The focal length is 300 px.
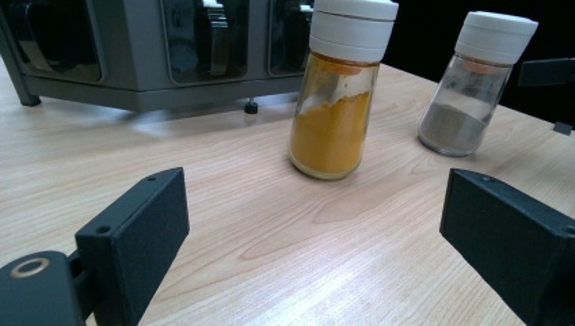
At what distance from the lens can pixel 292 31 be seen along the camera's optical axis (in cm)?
35.8

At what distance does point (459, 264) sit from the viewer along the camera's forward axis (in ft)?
0.672

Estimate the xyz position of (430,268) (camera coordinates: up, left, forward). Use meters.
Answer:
(-0.071, -0.097, 0.199)

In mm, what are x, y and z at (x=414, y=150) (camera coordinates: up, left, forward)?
(16, -151, 349)

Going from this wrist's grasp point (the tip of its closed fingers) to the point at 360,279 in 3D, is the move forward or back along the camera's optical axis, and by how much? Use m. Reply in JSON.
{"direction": "forward", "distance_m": 0.072}

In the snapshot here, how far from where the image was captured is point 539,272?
66 millimetres

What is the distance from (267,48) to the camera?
0.351 meters

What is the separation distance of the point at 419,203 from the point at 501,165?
15.9cm

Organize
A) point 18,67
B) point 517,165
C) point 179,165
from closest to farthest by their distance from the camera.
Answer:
point 179,165
point 18,67
point 517,165

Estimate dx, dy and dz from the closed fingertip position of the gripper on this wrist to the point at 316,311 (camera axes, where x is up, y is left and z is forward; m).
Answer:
(-0.075, -0.007, 0.050)

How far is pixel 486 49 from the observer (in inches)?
11.23

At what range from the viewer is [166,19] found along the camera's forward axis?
10.84 inches

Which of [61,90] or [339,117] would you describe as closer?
[339,117]

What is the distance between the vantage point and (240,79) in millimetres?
352

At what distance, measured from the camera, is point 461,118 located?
1.054 feet

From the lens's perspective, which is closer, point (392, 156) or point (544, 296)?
point (544, 296)

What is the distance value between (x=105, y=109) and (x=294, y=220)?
277 millimetres

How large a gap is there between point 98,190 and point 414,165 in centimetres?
30.0

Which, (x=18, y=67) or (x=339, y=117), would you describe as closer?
(x=339, y=117)

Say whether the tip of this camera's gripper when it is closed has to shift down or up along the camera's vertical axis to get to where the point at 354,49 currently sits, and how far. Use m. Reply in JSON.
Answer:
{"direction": "up", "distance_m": 0.089}

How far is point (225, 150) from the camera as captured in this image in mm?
301

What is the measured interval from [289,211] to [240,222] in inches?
1.56

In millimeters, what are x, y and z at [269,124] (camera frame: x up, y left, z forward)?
(48, 23, 365)

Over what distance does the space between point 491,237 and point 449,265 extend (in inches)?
5.71

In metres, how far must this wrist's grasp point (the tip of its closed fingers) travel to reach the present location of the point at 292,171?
0.167

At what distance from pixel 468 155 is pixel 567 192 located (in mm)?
97

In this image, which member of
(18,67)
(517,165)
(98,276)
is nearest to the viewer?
(98,276)
